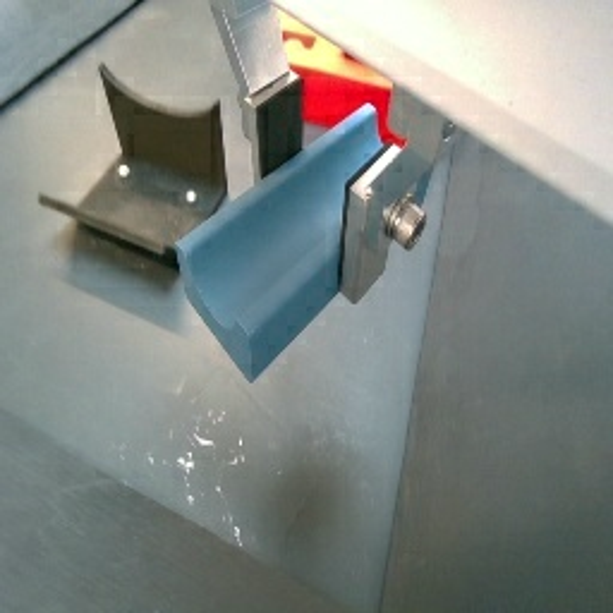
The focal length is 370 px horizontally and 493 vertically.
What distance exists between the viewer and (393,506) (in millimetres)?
238

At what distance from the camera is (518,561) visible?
0.167m

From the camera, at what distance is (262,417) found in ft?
0.864

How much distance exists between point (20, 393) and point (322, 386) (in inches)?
8.51

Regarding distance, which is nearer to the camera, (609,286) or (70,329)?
(609,286)

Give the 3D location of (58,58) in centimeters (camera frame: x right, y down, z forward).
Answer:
(-30.8, -23.7, 47.2)

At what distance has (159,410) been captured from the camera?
26.3 cm

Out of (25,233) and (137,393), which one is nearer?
(137,393)

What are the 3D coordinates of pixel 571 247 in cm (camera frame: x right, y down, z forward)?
(17.1, -2.8, 23.3)

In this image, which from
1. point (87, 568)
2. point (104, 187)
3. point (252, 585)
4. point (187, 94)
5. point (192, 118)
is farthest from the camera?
point (187, 94)

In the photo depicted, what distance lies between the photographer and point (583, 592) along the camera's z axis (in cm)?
14.6

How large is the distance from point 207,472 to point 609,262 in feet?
0.846

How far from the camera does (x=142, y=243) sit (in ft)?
0.949

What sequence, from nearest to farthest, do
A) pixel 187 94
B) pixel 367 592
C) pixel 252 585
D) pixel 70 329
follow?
pixel 252 585, pixel 367 592, pixel 70 329, pixel 187 94

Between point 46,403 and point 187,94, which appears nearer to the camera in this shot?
point 46,403

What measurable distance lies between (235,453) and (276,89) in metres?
0.183

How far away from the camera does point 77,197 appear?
0.362 meters

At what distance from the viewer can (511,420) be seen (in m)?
0.204

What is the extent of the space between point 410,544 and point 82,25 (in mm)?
602

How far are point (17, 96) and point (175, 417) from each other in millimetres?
390

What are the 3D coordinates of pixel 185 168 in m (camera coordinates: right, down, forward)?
(-0.112, -0.101, 0.366)

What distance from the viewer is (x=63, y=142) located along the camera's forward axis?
1.320 ft

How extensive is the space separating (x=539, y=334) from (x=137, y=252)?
0.311 meters
